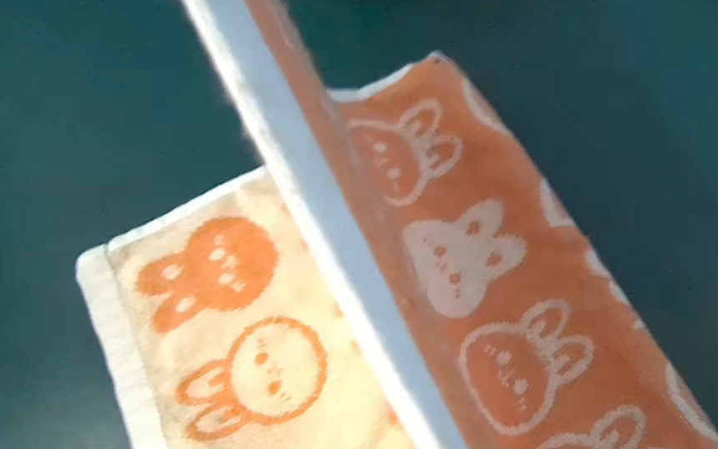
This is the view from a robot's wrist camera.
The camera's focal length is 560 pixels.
Which one is deeper in the image, the spot at pixel 636,253 or the spot at pixel 455,127? The spot at pixel 455,127.
In terms of distance to the camera, which is greater: the spot at pixel 166,81 or the spot at pixel 507,202? The spot at pixel 166,81.
Tell me the distance from the viewpoint to the spot at pixel 445,142. ~30.8cm.
